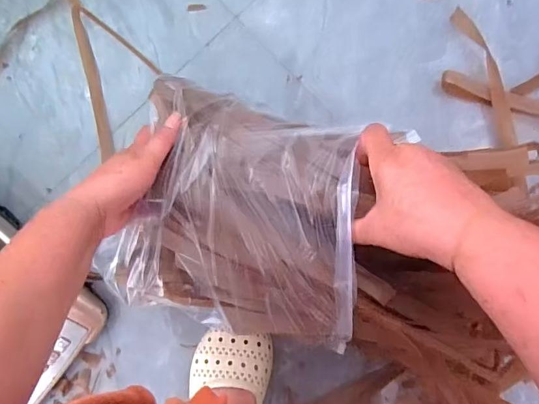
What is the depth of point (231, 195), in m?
0.34
